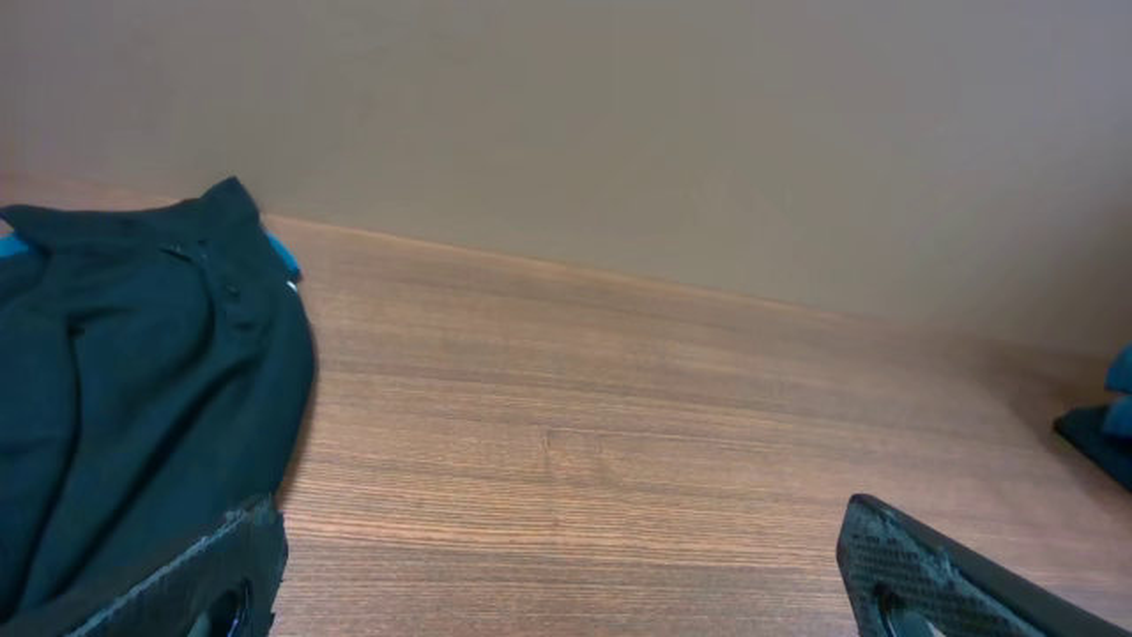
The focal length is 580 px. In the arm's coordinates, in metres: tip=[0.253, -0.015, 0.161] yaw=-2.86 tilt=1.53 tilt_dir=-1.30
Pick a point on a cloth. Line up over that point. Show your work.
Cloth: at (160, 347)
Going straight down, the gripper lands: below the picture
Error right in the picture ≈ -0.202 m
Error up in the picture ≈ 0.210 m
Picture right, in the arm's axes = (cos(yaw), sin(yaw)) = (cos(-2.86), sin(-2.86)) = (-0.961, -0.278)
Picture up, in the arm's axes = (-sin(yaw), cos(yaw)) = (0.278, -0.961)
Move = error right · picture right + error up · picture up = -0.202 · (-0.961, -0.278) + 0.210 · (0.278, -0.961) = (0.253, -0.146) m
New position = tip + move = (0.253, -0.015) + (0.253, -0.146) = (0.506, -0.161) m
Length of the move = √(0.253² + (-0.146)²) = 0.292 m
Lined up already (within 0.02 m)? 0.292 ≥ 0.02, so no
